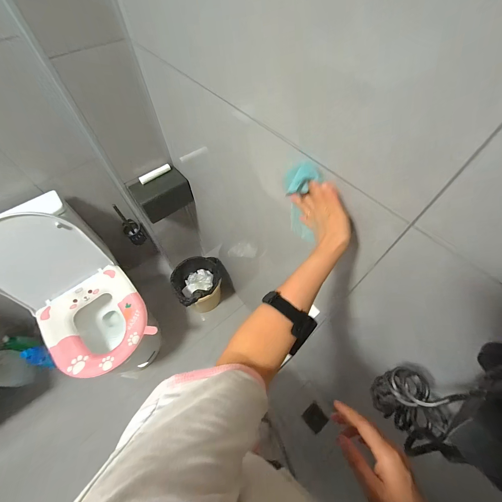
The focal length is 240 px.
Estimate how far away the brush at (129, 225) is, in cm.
130.1
